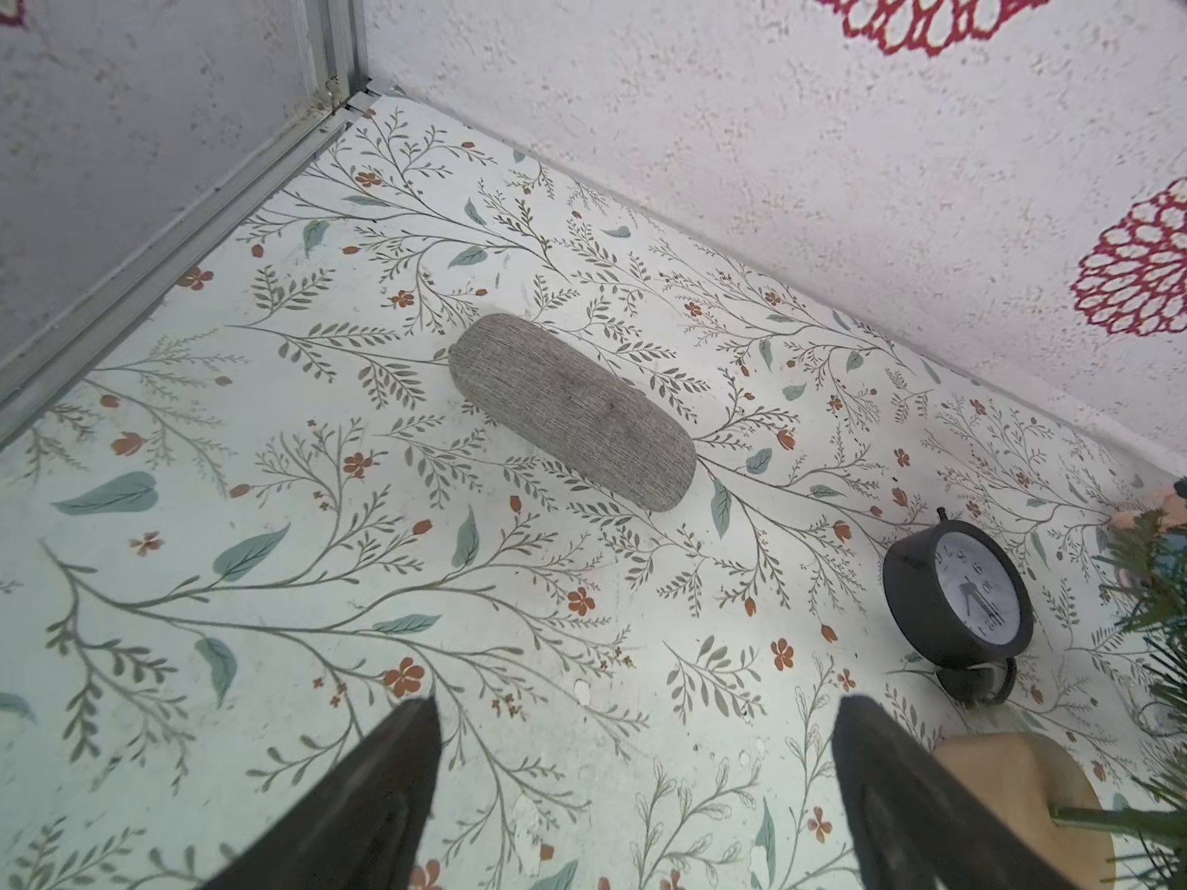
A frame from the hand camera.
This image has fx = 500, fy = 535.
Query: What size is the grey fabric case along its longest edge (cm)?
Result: 15.4 centimeters
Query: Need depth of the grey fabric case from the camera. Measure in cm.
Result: 28.3 centimeters
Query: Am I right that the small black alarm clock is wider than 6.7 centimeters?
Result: Yep
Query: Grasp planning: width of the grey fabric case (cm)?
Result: 5.8 centimeters
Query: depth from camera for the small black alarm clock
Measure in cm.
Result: 31.0 centimeters
